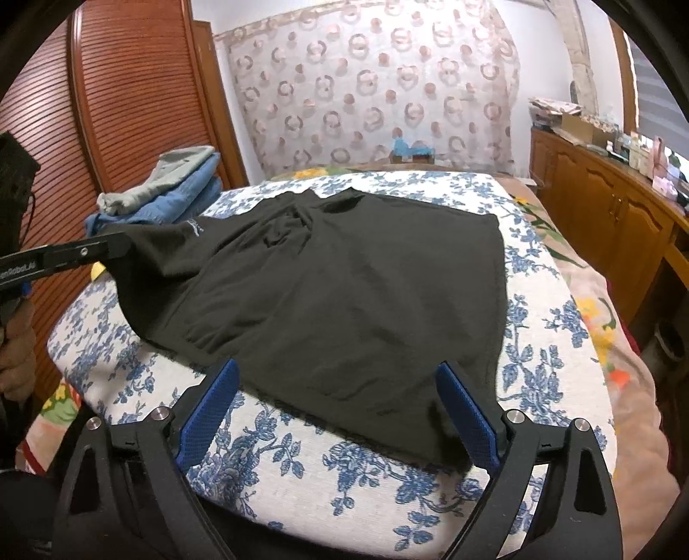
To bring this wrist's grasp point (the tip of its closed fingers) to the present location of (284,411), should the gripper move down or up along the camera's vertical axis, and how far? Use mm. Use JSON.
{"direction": "down", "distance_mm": 37}

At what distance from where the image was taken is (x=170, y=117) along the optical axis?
850mm

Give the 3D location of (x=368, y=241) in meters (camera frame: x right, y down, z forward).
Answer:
(0.028, -0.040, 0.240)

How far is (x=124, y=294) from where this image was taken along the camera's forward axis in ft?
0.58

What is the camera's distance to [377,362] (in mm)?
149

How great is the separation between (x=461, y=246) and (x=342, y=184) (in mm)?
249

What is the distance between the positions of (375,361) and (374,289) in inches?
2.37

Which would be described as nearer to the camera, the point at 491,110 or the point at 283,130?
the point at 491,110

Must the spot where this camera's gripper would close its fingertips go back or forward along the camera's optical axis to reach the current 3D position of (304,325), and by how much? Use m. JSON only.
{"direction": "forward", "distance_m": 0.051}

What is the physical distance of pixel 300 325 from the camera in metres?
0.18

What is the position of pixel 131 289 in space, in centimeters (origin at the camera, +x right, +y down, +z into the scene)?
(-18.4, 0.4, 18.5)

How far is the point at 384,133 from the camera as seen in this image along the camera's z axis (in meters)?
1.80

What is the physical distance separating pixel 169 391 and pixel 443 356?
19.2 cm

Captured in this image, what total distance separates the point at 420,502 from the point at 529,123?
235.8 centimetres

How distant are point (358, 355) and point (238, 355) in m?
0.08

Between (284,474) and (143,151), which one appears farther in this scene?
(143,151)

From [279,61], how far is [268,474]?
2403mm

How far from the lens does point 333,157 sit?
202.6 centimetres

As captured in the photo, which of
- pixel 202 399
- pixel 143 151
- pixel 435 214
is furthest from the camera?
pixel 143 151

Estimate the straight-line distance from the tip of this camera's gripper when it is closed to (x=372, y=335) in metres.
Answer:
0.04

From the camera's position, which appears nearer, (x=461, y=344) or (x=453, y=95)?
(x=461, y=344)

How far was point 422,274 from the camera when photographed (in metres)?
0.20

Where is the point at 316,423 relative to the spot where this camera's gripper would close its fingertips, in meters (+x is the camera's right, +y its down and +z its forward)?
(-0.013, 0.040, 0.003)

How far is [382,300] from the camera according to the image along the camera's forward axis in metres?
0.18

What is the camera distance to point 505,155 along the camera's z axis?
1.57 metres

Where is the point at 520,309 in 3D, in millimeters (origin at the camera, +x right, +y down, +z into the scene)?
(136, 17, 162)

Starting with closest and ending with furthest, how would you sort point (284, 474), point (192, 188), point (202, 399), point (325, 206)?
point (202, 399) < point (284, 474) < point (325, 206) < point (192, 188)
